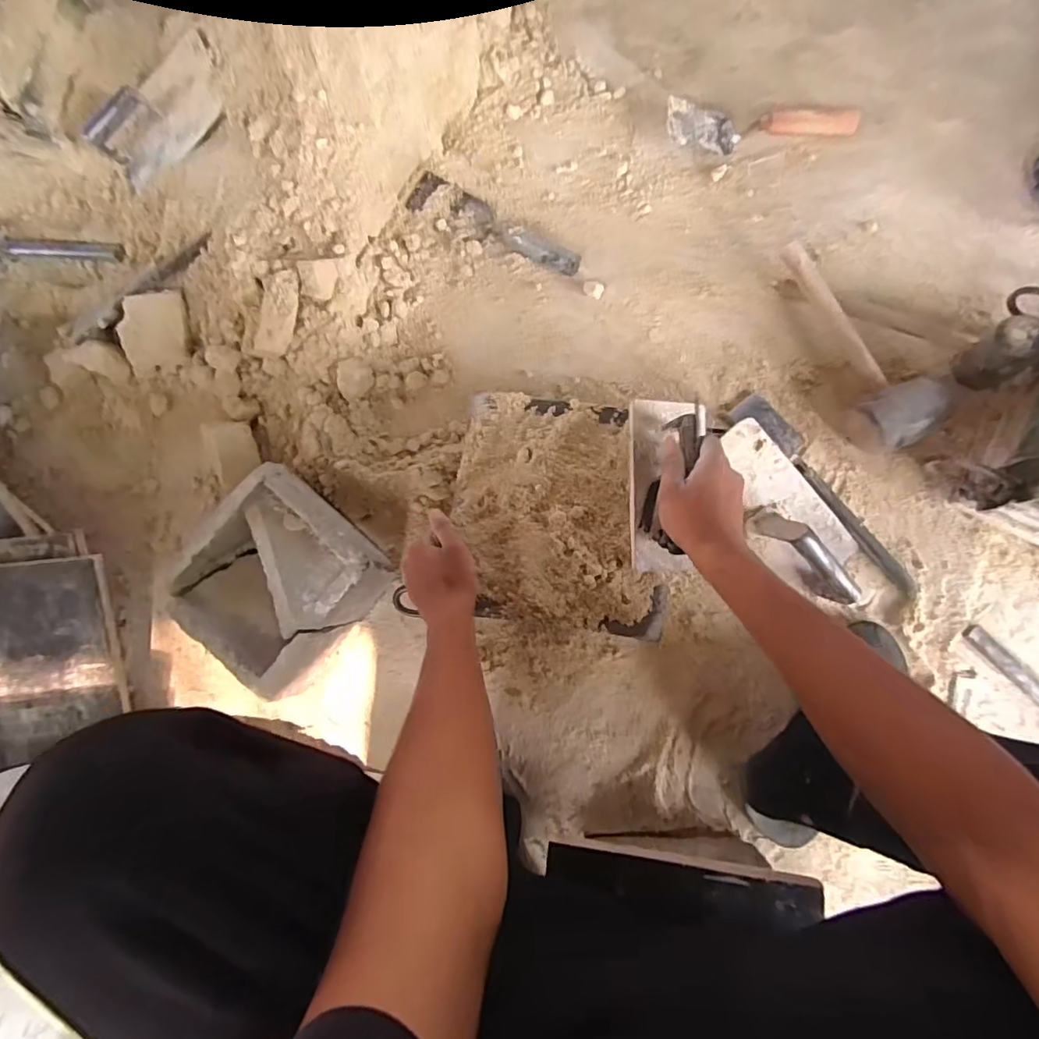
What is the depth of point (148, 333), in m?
0.708
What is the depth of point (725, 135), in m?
0.737
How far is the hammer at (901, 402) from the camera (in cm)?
65.6
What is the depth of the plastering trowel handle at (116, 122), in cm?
76.0
